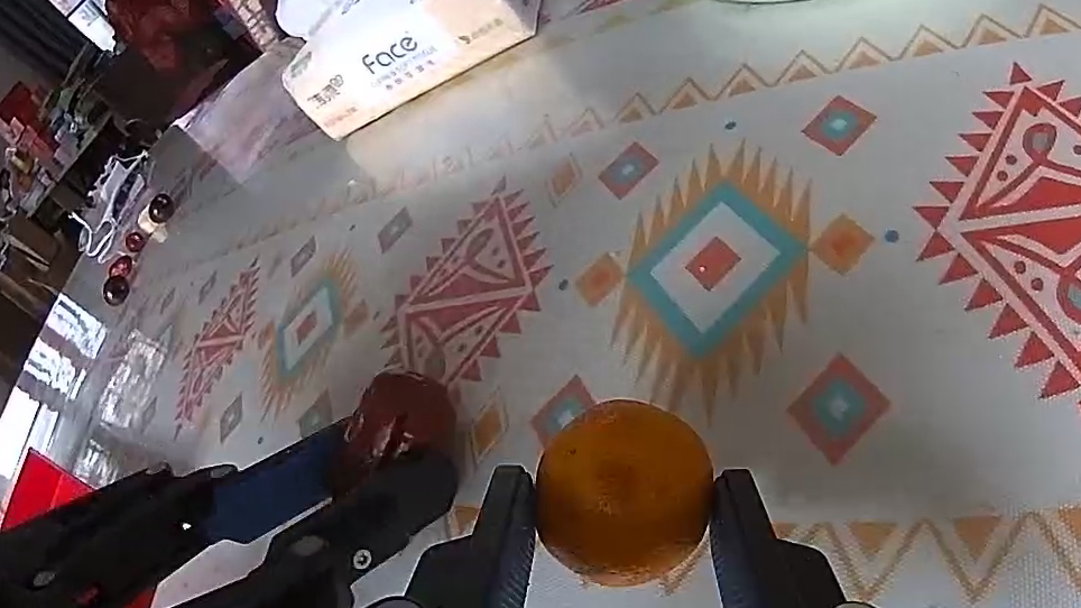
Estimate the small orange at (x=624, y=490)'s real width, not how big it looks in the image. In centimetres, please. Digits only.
3.0
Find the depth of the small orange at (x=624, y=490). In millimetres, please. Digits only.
110
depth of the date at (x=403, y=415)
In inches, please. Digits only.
7.1
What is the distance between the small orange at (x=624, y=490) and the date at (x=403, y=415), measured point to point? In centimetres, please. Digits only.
9.2
